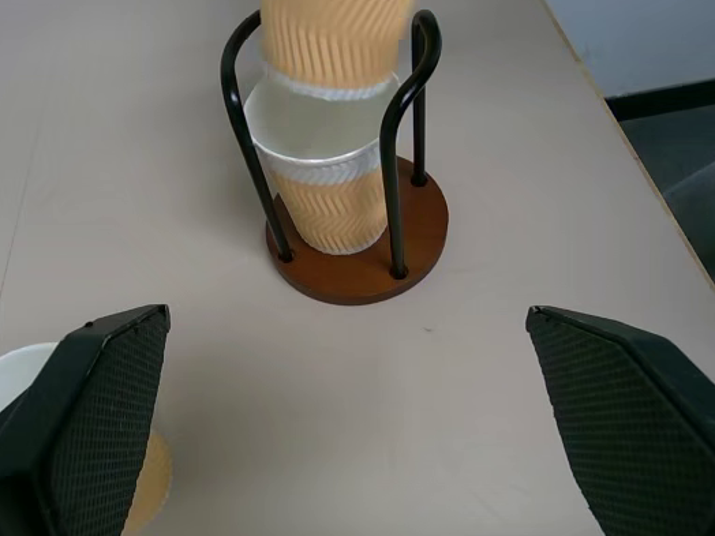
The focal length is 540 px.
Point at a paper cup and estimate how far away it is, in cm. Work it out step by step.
Location: (336, 7)
Endpoints: (262, 25), (407, 25)
Size in pixels = 407 − 262 = 145 px
Physical size ≈ 5.5 cm
Depth = focal length × physical size ÷ size in pixels = 540 × 5.5 ÷ 145 = 20.5 cm
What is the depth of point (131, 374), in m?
0.086
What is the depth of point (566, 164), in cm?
32.0
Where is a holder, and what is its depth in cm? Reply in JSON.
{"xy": [369, 276], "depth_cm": 29.7}
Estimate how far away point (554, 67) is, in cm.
35.9
